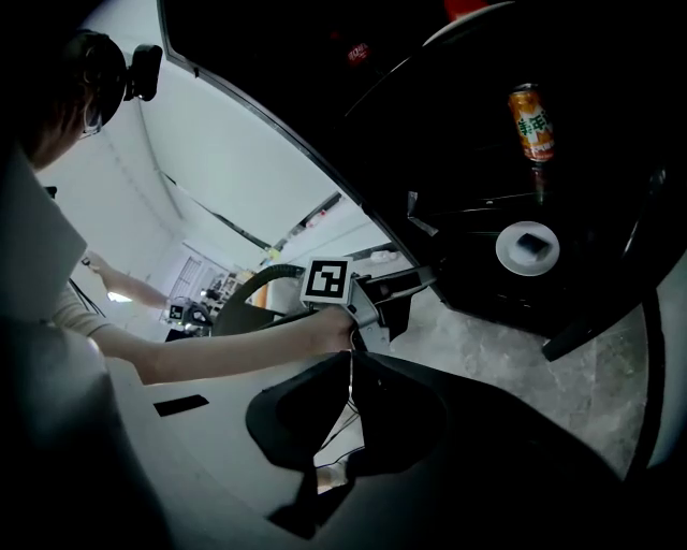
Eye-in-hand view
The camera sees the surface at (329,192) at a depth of 90.0 centimeters.
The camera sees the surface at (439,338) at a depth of 54.4 centimeters.
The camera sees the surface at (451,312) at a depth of 55.5 centimeters.
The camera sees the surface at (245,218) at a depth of 149.6 centimeters.
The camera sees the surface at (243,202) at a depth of 125.4 centimeters.
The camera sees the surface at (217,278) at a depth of 379.5 centimeters.
